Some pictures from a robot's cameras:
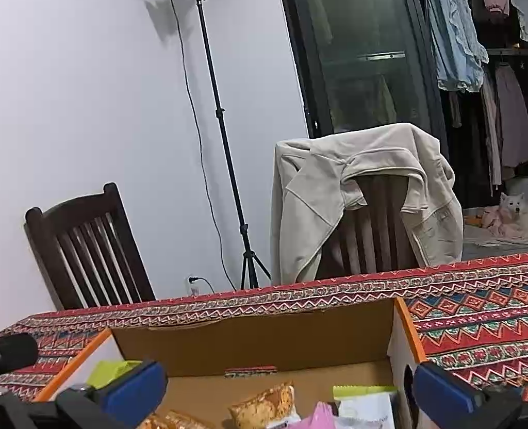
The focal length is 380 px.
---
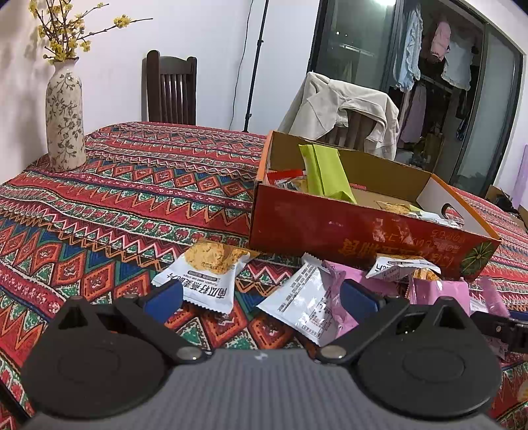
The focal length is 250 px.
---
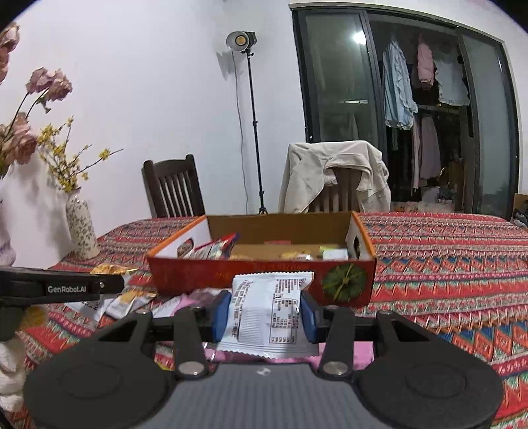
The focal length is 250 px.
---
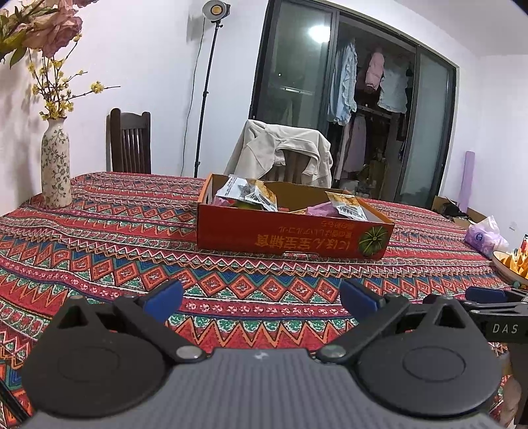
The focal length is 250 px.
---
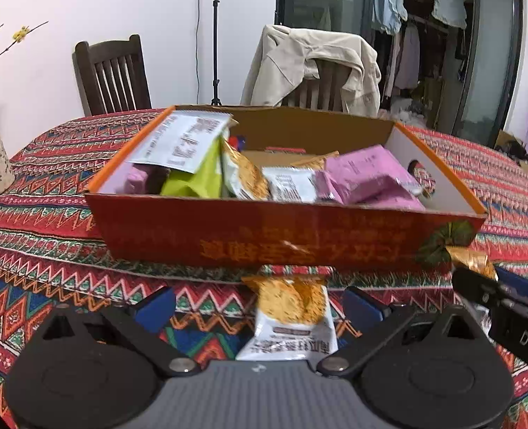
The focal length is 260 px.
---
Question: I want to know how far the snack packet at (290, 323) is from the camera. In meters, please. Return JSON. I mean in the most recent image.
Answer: {"answer_m": 0.15}

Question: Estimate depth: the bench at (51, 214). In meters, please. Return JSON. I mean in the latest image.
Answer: {"answer_m": 0.25}

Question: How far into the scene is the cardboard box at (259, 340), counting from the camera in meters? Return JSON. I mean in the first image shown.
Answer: {"answer_m": 0.38}

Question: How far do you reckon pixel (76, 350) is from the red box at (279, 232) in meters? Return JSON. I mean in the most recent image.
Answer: {"answer_m": 0.14}

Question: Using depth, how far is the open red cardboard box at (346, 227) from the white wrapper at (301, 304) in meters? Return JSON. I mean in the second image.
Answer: {"answer_m": 0.08}

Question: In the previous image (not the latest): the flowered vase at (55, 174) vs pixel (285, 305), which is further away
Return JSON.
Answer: {"answer": "flowered vase at (55, 174)"}

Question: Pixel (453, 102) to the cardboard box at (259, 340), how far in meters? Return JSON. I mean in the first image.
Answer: {"answer_m": 3.00}

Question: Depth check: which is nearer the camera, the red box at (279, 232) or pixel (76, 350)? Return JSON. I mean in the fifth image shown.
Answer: {"answer": "pixel (76, 350)"}

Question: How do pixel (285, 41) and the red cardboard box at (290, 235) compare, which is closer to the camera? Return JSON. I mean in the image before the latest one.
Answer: {"answer": "red cardboard box at (290, 235)"}

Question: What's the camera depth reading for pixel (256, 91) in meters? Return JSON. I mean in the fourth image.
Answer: {"answer_m": 1.94}

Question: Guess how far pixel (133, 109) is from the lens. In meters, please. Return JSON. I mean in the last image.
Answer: {"answer_m": 0.92}

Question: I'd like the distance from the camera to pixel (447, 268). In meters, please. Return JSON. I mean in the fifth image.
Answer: {"answer_m": 0.21}

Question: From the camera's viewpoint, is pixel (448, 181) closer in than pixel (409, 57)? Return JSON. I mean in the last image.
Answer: {"answer": true}

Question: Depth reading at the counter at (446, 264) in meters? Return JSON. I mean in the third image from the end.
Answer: {"answer_m": 0.37}

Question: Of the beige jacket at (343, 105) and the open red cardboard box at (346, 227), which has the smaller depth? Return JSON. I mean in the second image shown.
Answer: {"answer": "open red cardboard box"}

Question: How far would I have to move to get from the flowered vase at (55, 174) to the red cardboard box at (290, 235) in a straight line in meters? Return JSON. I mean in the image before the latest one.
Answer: {"answer_m": 0.49}

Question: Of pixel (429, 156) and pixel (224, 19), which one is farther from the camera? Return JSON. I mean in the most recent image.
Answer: {"answer": "pixel (224, 19)"}

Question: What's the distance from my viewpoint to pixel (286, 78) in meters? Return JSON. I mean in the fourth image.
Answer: {"answer_m": 2.00}

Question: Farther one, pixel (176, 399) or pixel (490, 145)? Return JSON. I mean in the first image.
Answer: {"answer": "pixel (490, 145)"}

